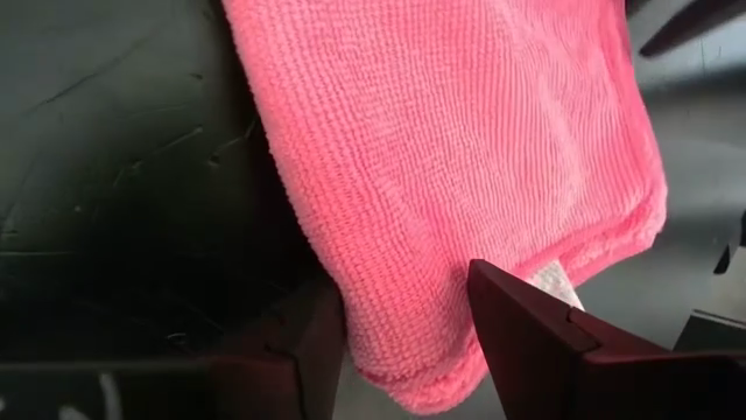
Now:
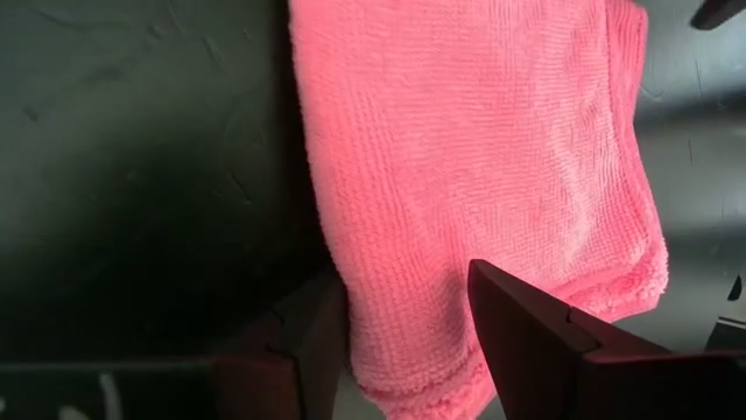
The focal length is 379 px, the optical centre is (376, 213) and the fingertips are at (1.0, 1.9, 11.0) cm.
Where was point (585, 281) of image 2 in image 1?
[580, 236]
